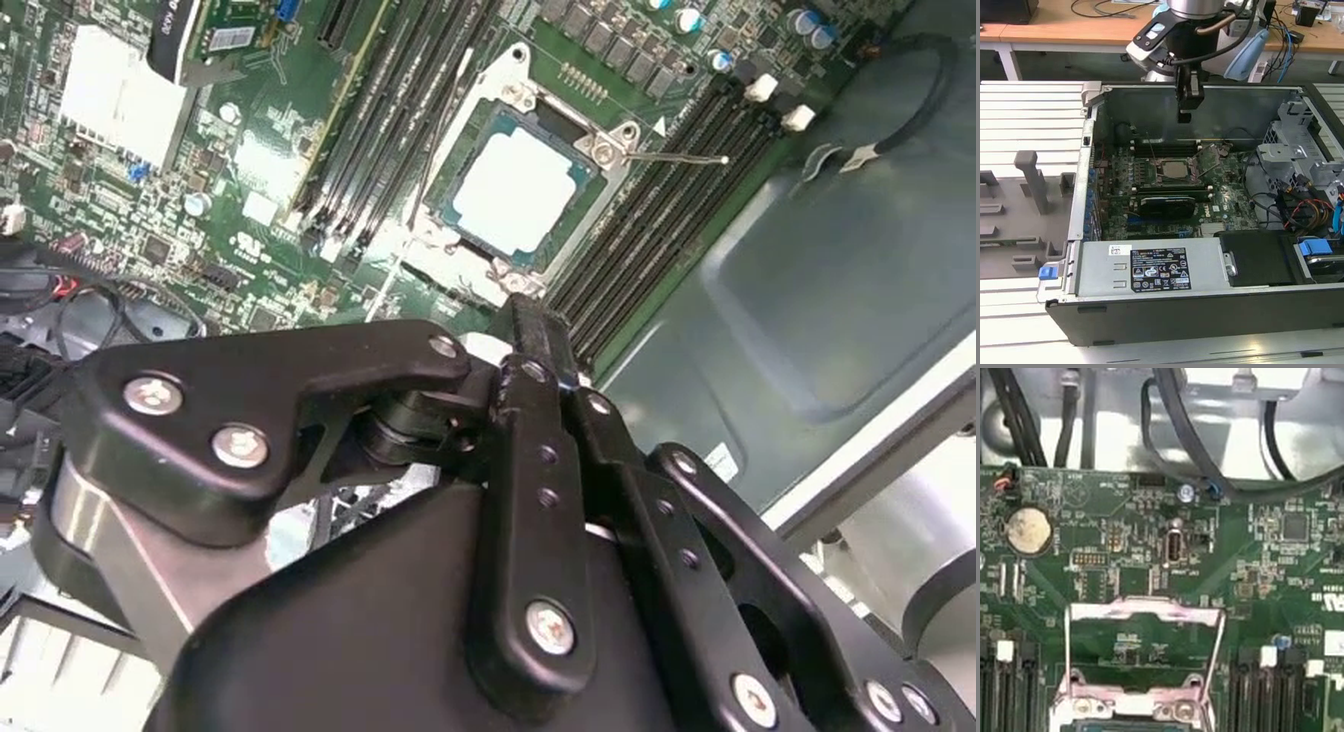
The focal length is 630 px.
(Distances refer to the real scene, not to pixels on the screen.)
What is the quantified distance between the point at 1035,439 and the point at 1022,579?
0.069m

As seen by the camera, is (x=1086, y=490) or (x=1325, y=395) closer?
(x=1086, y=490)

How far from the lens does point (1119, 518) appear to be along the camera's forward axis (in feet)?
0.975

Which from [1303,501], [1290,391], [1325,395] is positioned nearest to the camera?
[1290,391]

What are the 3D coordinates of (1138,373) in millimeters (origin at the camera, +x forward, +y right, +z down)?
(322, -12, -85)

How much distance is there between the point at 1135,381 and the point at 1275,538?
0.337ft

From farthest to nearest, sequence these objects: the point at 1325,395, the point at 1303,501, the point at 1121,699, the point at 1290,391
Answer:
the point at 1325,395 > the point at 1303,501 > the point at 1121,699 > the point at 1290,391

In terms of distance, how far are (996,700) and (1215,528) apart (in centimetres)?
12.9

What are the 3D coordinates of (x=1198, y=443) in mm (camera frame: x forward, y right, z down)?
(248, 13, -40)

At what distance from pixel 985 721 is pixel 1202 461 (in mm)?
149

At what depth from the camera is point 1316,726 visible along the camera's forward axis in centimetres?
26.7

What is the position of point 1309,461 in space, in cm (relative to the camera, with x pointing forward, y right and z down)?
(32.3, 7.2, -4.3)

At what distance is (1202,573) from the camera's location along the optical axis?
0.975ft

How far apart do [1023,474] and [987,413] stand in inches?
1.65

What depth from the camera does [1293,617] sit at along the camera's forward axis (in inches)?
11.75

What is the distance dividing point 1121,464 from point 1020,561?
69 millimetres

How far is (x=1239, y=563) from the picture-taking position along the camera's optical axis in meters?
0.300

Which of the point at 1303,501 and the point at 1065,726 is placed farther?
the point at 1303,501

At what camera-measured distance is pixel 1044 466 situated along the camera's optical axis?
0.298 metres

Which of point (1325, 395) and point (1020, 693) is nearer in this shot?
point (1020, 693)

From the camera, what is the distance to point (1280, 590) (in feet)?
0.983

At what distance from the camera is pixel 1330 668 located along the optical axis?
11.68 inches

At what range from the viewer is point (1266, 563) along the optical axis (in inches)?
11.84
